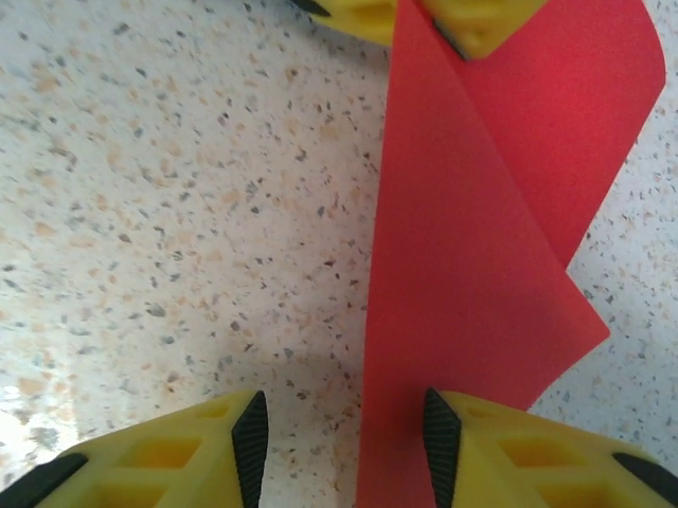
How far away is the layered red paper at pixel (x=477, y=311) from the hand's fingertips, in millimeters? The layered red paper at pixel (x=477, y=311) is 52 millimeters away.
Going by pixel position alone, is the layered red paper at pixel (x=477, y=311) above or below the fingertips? The layered red paper at pixel (x=477, y=311) appears above the fingertips in the camera image.
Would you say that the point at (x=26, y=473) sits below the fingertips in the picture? Yes.
